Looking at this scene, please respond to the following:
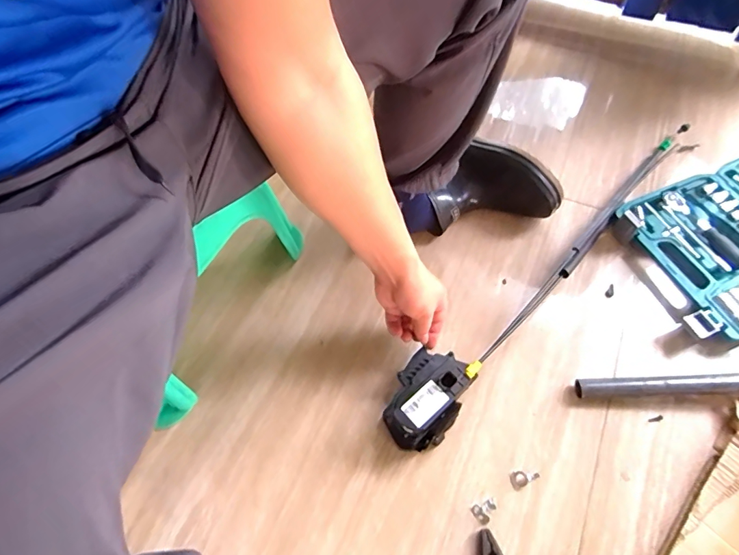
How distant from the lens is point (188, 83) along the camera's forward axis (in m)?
0.34

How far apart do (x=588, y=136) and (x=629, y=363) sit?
443mm

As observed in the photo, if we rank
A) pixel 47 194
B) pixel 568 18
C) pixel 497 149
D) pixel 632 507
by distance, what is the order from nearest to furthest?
1. pixel 47 194
2. pixel 632 507
3. pixel 497 149
4. pixel 568 18

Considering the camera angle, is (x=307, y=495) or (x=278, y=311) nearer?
(x=307, y=495)

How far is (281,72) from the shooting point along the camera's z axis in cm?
29.5

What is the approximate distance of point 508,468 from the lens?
528mm

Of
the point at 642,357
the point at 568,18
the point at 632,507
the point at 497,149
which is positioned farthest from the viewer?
the point at 568,18

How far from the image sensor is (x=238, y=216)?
0.53m

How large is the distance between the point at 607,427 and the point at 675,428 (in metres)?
0.08

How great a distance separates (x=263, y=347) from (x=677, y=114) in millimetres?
878

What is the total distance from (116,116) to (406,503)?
49.3 centimetres

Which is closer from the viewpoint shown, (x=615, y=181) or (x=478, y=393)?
(x=478, y=393)

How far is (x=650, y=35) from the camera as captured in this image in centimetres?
99.3

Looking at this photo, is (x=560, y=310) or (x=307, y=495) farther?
(x=560, y=310)

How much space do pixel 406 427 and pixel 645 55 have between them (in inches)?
39.84

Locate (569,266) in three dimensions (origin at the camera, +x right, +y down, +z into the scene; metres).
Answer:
(0.298, -0.016, 0.635)

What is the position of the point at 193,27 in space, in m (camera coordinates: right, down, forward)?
(-0.141, -0.201, 0.342)

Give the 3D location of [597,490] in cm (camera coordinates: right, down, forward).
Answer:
(27.8, 26.0, 52.1)

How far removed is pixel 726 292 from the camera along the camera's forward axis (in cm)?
60.7

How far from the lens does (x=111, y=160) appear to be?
0.29m

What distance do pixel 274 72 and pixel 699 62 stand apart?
1060 mm

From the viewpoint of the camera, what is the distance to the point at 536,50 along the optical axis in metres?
0.90

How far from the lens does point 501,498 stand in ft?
1.68
